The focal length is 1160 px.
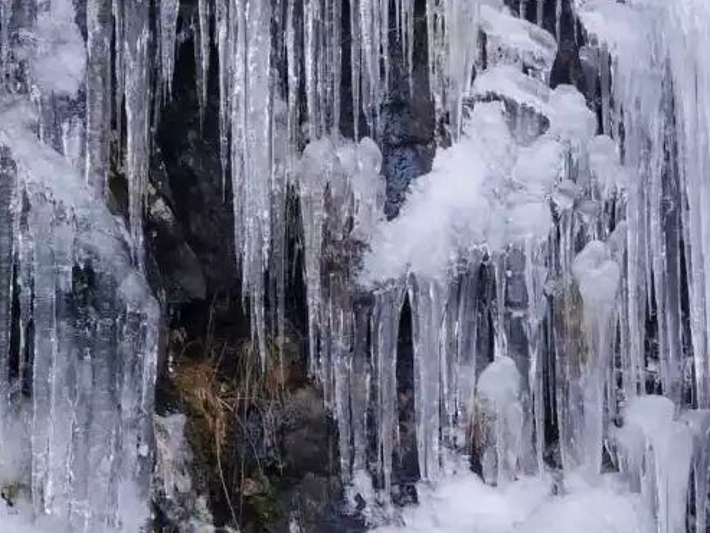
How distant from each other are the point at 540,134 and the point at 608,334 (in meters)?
0.87

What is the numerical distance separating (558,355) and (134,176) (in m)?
1.85

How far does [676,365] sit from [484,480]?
100cm

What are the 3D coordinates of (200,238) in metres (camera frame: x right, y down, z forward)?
(-0.58, -0.10, 4.35)

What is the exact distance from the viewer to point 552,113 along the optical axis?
4.89 meters

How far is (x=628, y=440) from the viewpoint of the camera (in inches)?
186

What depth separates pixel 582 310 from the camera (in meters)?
4.74

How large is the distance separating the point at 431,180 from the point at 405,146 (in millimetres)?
176

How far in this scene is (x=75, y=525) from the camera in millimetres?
3737

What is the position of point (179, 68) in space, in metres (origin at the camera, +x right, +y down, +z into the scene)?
(-0.64, -0.72, 4.26)

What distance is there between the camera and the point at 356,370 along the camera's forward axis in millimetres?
4488

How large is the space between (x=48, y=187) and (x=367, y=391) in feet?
4.80

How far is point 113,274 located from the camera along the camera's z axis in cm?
384

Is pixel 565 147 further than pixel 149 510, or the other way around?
pixel 565 147

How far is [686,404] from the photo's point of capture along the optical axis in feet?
16.3

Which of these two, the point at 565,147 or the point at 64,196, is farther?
the point at 565,147

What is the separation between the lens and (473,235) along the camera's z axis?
464 cm

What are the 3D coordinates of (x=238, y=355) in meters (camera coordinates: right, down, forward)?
(-0.45, 0.34, 4.44)

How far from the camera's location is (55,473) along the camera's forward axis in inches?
146

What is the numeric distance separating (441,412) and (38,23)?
209 cm
